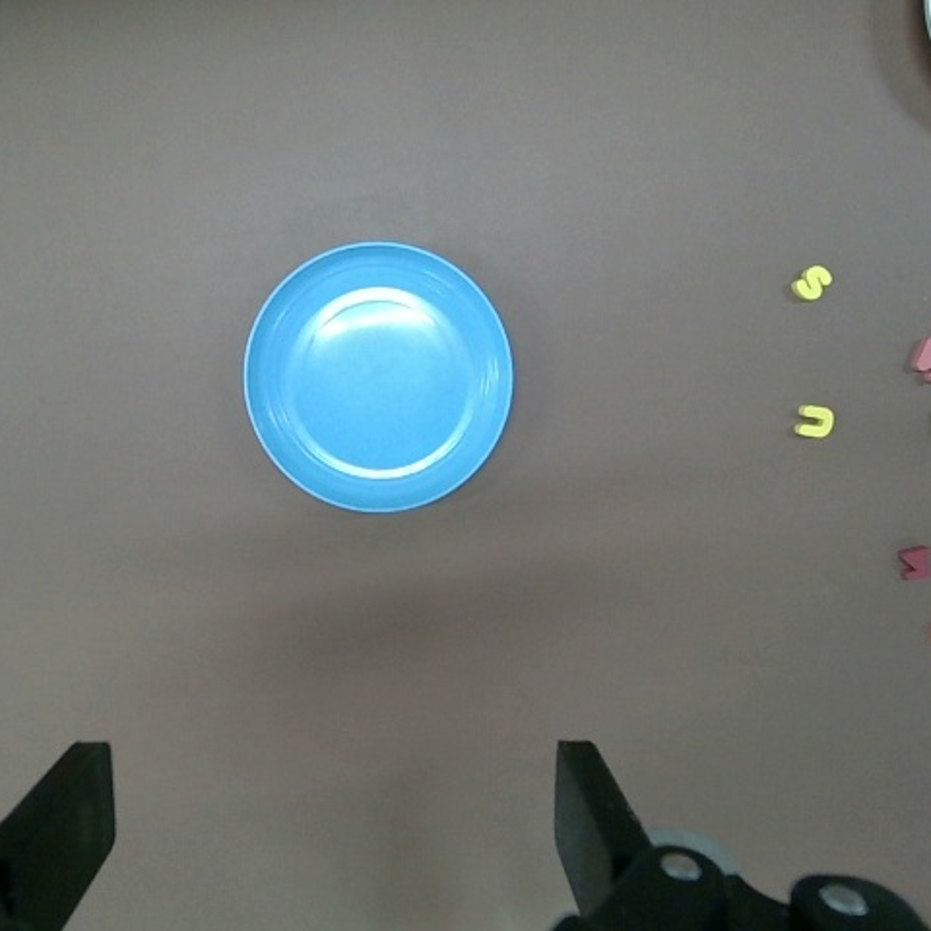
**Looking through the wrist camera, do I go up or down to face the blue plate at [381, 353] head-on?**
Up

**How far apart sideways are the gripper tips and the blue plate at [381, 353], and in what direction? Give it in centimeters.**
0.7 centimeters right

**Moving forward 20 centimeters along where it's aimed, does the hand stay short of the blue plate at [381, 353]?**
Yes

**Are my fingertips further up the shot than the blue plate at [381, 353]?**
No

